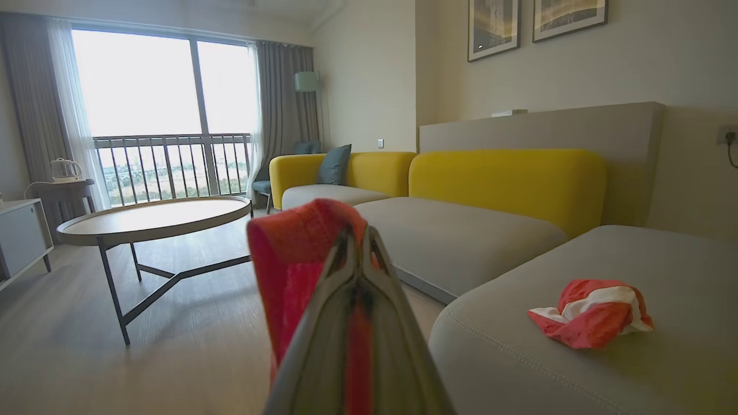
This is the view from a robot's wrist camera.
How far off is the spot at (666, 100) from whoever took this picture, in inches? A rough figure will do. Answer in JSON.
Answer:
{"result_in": 51}
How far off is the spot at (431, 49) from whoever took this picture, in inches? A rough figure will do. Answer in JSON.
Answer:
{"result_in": 94}
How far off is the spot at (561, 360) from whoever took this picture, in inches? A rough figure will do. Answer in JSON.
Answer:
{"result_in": 18}
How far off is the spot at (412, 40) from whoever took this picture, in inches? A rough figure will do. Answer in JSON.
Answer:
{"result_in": 91}
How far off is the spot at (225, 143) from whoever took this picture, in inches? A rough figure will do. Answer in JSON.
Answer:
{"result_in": 134}
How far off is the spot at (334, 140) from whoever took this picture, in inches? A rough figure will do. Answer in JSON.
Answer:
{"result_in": 140}
